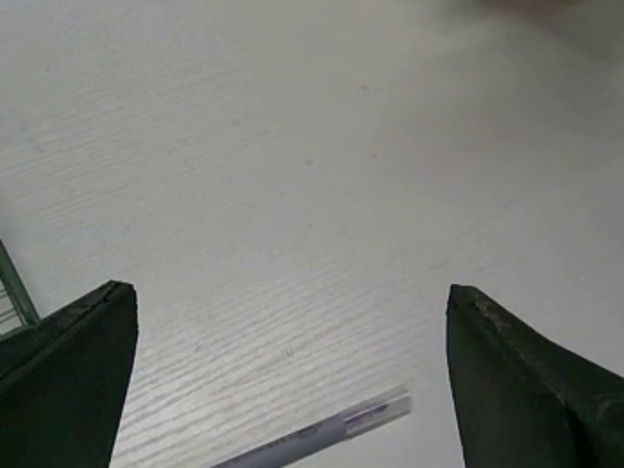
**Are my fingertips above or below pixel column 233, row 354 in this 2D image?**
above

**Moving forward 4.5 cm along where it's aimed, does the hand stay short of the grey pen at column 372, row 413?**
yes

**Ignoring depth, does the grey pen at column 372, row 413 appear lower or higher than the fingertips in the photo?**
lower

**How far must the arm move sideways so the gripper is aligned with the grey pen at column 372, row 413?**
36 mm to the right

